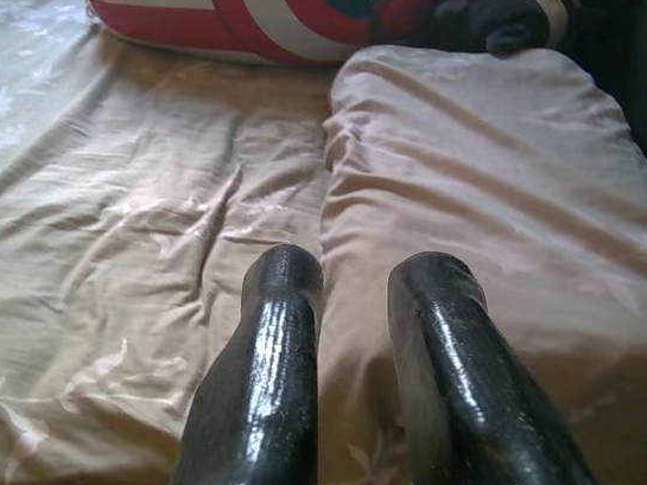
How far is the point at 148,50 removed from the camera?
0.847 meters

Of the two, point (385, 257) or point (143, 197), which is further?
point (143, 197)

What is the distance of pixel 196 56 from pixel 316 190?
397 millimetres

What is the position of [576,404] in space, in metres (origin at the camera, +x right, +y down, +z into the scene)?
(0.195, 0.125, 0.363)

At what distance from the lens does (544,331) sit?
1.183 feet

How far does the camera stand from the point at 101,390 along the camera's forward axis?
41.8 centimetres

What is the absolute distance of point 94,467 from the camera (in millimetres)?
392

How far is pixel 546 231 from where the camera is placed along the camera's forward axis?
43.6 cm

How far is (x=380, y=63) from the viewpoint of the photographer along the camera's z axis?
0.678 meters

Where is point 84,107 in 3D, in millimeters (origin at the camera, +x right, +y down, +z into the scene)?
(-358, -203, 716)

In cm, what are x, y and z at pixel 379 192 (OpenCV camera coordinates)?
(5.7, -5.0, 48.5)

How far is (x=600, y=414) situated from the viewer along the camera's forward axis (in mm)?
365

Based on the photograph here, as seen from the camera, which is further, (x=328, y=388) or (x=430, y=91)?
(x=430, y=91)

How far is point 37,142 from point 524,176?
620 millimetres

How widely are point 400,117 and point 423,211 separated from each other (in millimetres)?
181

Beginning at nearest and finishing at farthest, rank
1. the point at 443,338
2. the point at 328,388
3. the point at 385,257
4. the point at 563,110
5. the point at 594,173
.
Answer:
1. the point at 443,338
2. the point at 328,388
3. the point at 385,257
4. the point at 594,173
5. the point at 563,110

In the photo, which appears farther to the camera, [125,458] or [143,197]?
[143,197]

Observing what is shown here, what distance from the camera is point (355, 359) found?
14.23 inches

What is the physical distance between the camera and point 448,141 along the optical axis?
0.554m

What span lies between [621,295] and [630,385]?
71 millimetres

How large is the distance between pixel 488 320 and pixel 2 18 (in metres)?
1.103

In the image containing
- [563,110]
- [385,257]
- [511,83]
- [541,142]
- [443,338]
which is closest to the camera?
[443,338]

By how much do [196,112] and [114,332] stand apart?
40.6 cm
